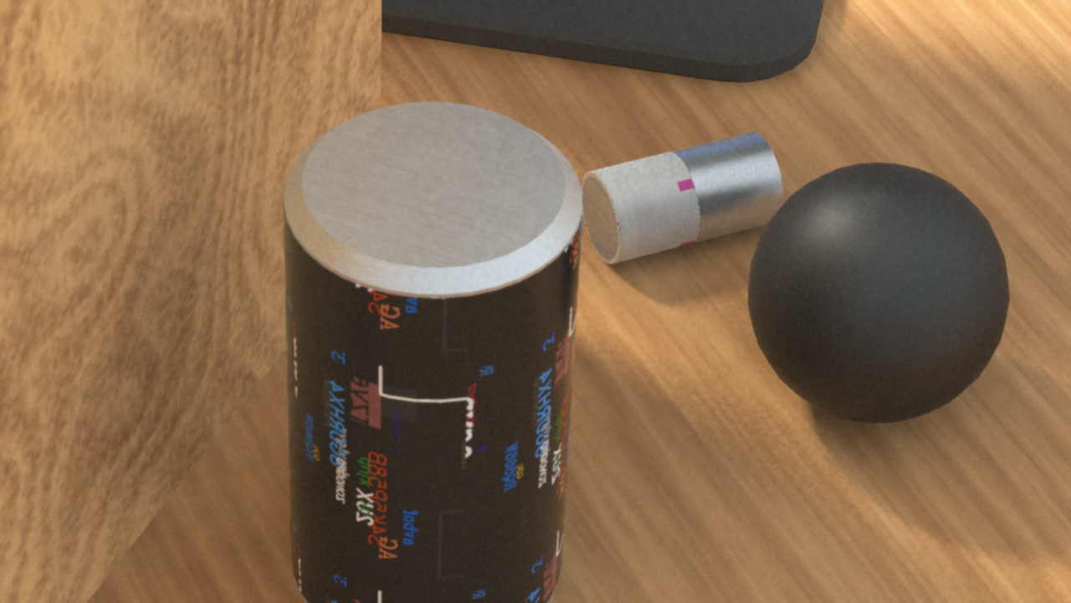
In this image, the depth of the battery at (681, 197) is roughly 83 centimeters.
The ball at (878, 292) sits 76 centimeters from the camera.
The estimated depth of the point at (664, 41) from the camera is 91 centimeters.
Of the pair the point at (309, 48) and the can at (430, 357), the one farther out is the point at (309, 48).
The ball at (878, 292) lies at a distance from the battery at (681, 197) of about 9 centimeters.
In camera coordinates, the point at (678, 601) has a depth of 75 centimeters.
